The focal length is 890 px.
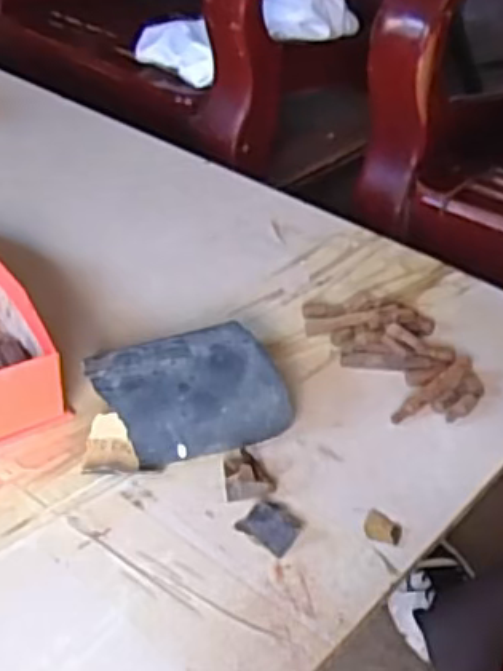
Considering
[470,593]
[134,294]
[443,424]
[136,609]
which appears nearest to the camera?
[136,609]

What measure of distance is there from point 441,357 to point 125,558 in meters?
0.271

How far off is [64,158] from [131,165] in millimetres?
66

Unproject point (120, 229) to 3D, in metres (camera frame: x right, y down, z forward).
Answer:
(-0.113, -0.091, 0.757)

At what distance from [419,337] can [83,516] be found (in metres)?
0.283

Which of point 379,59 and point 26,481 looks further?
point 379,59

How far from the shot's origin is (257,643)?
45.3 cm

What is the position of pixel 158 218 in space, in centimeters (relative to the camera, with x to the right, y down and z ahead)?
(-8.2, -10.3, 77.6)

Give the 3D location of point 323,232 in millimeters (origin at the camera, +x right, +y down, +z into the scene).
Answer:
(62, -89, 772)

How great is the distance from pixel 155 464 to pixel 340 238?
12.43 inches

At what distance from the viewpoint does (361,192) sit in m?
1.244

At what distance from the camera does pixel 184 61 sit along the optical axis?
1.348m

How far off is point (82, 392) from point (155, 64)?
3.084 ft

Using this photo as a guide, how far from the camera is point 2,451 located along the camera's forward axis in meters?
0.543

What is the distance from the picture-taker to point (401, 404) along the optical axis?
1.983 feet

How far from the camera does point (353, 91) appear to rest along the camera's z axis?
1.567 m

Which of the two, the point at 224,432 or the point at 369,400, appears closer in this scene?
the point at 224,432

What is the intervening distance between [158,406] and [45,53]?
44.34 inches

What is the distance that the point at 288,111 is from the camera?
1518 millimetres

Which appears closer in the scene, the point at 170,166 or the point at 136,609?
the point at 136,609

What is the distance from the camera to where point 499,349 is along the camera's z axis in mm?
660

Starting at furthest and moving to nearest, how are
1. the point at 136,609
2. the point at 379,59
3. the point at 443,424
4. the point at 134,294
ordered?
the point at 379,59
the point at 134,294
the point at 443,424
the point at 136,609

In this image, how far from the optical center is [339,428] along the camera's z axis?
0.579m
